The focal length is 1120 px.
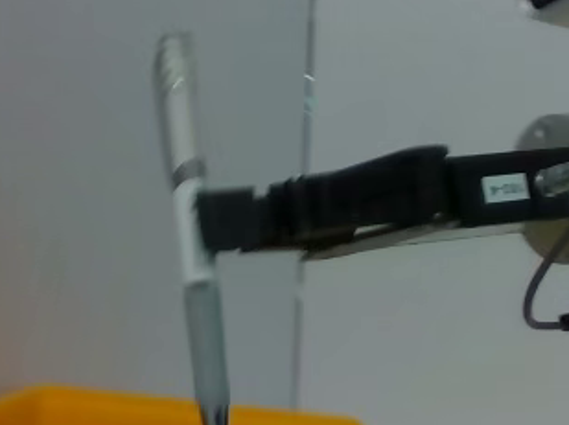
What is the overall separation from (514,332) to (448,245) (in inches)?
3.20

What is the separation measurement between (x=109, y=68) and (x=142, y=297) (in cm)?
14.8

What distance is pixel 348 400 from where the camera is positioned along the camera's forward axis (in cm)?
89.8

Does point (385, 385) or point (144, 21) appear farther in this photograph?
point (385, 385)

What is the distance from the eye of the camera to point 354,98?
2.926 ft

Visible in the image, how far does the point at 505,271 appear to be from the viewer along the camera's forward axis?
845mm

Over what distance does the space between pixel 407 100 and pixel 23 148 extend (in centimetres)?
36.2

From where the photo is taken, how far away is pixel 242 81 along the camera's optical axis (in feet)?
2.68

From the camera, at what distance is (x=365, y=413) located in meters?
0.89

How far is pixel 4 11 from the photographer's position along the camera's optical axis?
0.59 metres

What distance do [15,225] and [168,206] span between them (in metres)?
0.15

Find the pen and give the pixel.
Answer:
(190, 269)

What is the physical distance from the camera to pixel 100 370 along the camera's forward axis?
68.0cm

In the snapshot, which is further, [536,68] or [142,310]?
[536,68]

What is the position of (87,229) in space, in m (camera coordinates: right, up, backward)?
(-0.117, -0.010, -0.661)

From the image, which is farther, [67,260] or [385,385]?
[385,385]

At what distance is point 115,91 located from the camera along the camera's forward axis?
67.9cm

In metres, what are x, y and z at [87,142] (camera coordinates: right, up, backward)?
(-0.116, 0.041, -0.657)
